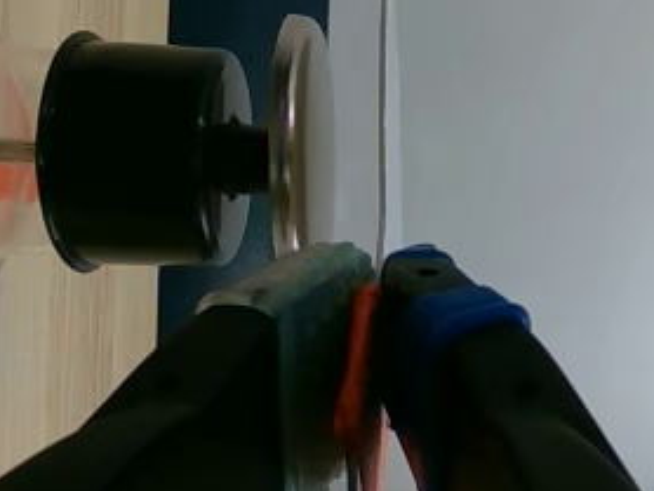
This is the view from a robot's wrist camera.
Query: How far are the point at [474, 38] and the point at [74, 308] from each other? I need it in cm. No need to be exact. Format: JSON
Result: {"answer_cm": 86}
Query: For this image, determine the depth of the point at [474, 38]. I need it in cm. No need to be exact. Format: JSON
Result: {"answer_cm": 119}
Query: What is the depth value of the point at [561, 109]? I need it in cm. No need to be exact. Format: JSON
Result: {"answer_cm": 127}
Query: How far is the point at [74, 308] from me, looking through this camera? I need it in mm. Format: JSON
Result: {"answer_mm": 448}
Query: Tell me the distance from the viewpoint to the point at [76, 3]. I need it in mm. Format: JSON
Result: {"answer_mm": 433}
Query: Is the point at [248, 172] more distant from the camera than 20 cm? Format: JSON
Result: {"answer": false}
